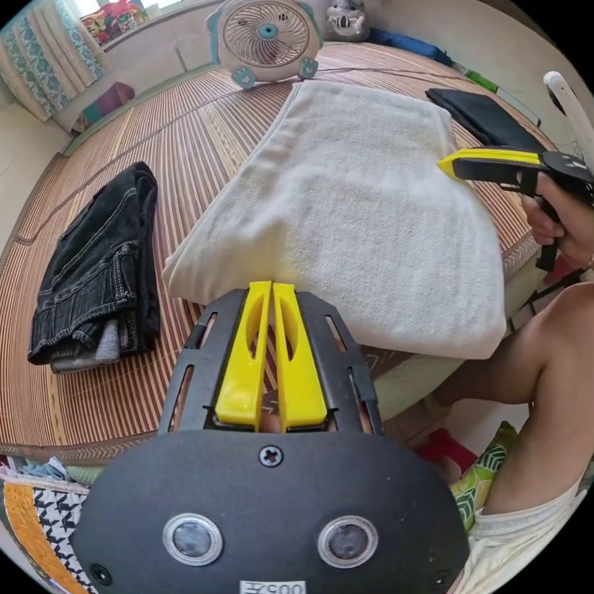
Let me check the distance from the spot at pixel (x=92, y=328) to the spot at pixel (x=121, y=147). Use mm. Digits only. 830
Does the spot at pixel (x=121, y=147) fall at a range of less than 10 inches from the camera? nope
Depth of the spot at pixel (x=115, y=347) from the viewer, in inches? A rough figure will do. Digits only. 9
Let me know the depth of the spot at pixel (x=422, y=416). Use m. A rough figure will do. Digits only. 0.75
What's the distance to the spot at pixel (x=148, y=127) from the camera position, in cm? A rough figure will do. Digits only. 54
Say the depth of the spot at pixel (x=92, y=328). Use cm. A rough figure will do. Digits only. 21
